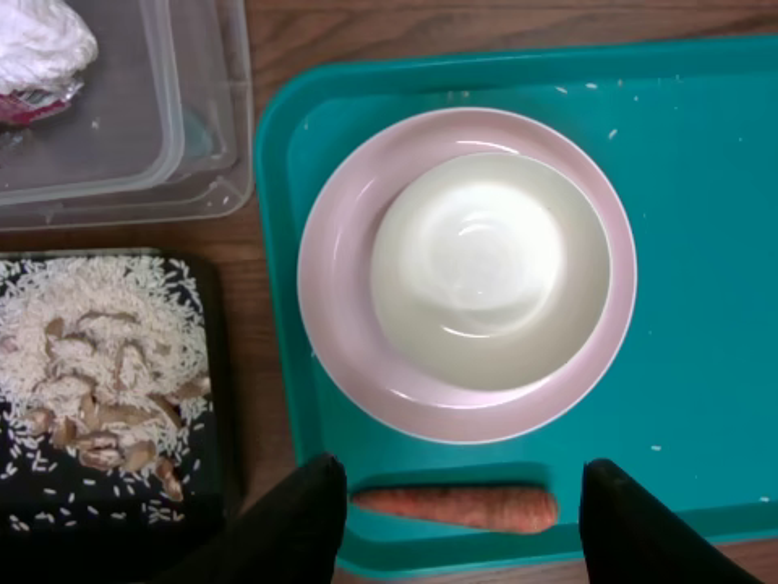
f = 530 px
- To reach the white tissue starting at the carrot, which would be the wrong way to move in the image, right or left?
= right
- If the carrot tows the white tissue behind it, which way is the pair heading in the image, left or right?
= right
